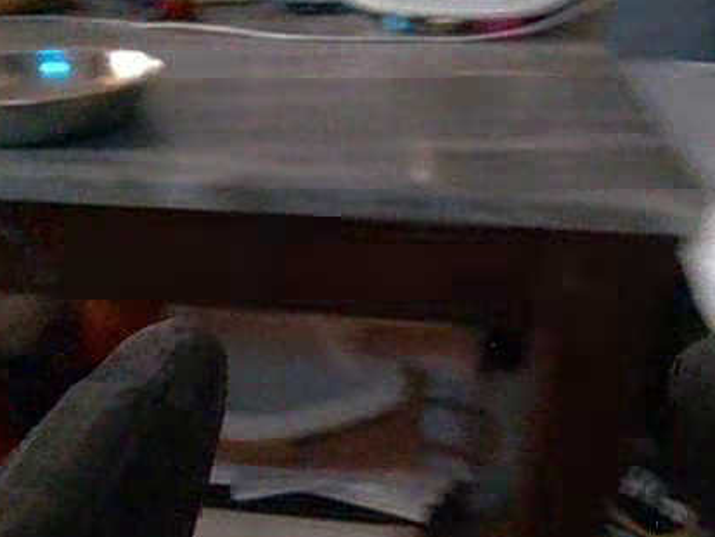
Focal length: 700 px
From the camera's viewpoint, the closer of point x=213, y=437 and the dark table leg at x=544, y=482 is point x=213, y=437.
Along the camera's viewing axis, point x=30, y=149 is 0.38m out.
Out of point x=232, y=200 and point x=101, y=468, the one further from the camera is point x=232, y=200.
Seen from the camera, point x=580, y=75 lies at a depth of 0.52m.
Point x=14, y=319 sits 0.99m from the camera.
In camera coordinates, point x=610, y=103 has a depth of 0.45m.
